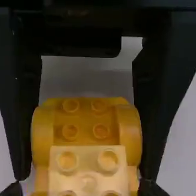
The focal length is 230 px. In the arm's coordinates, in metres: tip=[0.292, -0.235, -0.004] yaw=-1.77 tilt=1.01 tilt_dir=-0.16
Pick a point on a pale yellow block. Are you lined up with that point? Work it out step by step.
Pale yellow block: pixel (88, 169)
Spot straight below the gripper: (81, 193)
Error right in the picture ≈ 0.003 m
Error up in the picture ≈ 0.009 m
Picture right, in the arm's axes = (cos(yaw), sin(yaw)) = (cos(-1.77), sin(-1.77)) = (-0.198, -0.980)
Picture up, in the arm's axes = (-sin(yaw), cos(yaw)) = (0.980, -0.198)
Move = error right × picture right + error up × picture up = 0.003 × (-0.198, -0.980) + 0.009 × (0.980, -0.198) = (0.008, -0.005) m
Goal = tip + move = (0.292, -0.235) + (0.008, -0.005) = (0.300, -0.240) m
Distance to move = √(0.008² + (-0.005)²) = 0.009 m
Lined up (within 0.02 m)? 0.009 < 0.02, so yes
